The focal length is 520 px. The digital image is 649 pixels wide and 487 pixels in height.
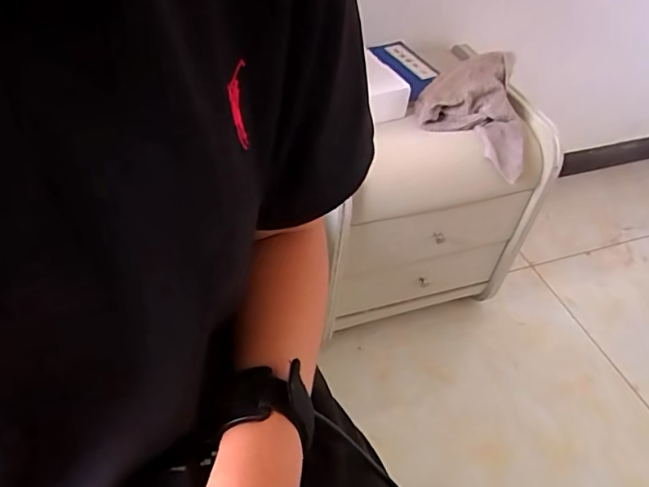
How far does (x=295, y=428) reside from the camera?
26.9 centimetres

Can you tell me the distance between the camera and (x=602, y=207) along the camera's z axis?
1.606 meters

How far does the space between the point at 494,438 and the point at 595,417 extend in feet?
0.715

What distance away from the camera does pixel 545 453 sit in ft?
3.248

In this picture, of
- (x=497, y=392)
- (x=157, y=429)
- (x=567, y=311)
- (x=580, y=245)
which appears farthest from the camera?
(x=580, y=245)

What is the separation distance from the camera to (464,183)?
93.5 cm

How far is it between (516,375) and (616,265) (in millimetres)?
514

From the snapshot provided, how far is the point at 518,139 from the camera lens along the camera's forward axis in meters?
0.921

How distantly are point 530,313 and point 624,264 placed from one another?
39.5 centimetres

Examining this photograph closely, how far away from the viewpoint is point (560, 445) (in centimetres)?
99.4

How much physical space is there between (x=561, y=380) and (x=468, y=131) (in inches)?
22.41

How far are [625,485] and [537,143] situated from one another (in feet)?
2.167

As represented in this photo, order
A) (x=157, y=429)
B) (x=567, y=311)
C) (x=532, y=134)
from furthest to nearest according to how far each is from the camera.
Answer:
1. (x=567, y=311)
2. (x=532, y=134)
3. (x=157, y=429)

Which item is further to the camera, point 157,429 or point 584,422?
point 584,422

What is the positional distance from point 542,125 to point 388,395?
2.023 feet

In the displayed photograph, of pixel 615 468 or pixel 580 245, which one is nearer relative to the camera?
pixel 615 468

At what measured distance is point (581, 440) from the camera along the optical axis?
0.996m

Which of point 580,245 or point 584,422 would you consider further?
point 580,245

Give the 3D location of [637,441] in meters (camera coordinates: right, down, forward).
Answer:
(0.624, 0.396, 1.005)

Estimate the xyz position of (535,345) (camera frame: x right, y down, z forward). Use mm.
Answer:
(471, 228, 1141)

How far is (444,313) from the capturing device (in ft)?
3.936

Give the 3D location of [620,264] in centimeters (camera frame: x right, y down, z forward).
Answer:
(79.7, 5.8, 138.6)

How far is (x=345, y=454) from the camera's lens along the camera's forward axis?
376 millimetres
